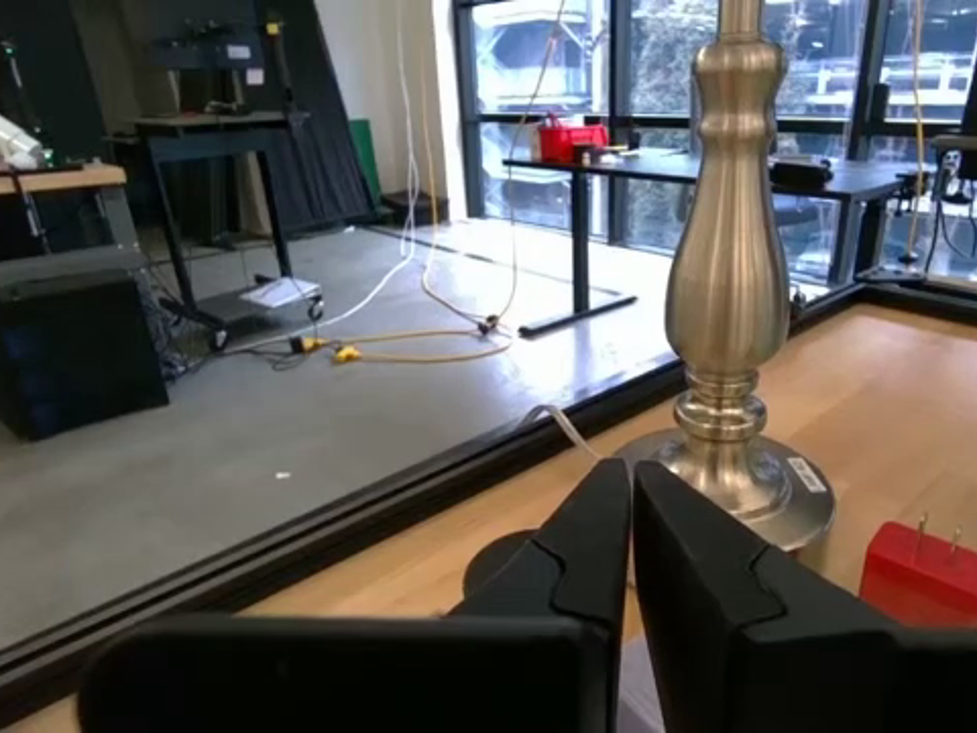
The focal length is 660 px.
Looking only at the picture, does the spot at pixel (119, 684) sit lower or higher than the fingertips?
lower

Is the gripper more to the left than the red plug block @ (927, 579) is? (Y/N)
Y

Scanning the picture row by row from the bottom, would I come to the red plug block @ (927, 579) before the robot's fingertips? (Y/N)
Y

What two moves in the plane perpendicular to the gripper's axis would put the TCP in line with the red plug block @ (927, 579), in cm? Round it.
14 to the right; 11 down

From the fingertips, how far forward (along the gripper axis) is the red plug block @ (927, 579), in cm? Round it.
12

